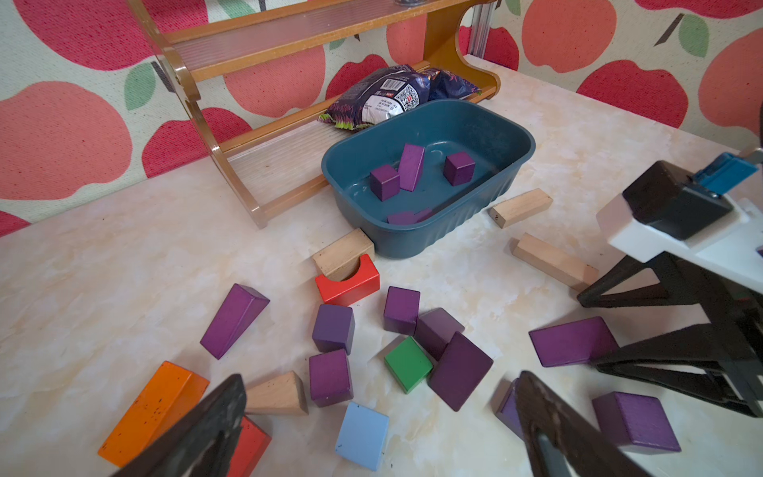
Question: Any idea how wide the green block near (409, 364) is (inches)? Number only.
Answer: 1.2

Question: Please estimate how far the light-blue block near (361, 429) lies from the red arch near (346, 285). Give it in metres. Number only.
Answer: 0.107

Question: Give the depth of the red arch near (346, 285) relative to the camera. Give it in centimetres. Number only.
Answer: 25.2

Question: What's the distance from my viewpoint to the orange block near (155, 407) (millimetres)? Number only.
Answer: 194

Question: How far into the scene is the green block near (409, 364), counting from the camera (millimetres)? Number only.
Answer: 219

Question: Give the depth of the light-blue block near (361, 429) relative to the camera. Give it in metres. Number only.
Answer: 0.181

